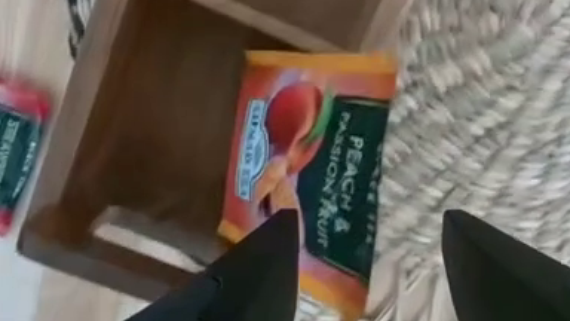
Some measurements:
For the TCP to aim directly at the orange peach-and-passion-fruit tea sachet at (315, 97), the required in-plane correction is 1 in to the left and 1 in up.
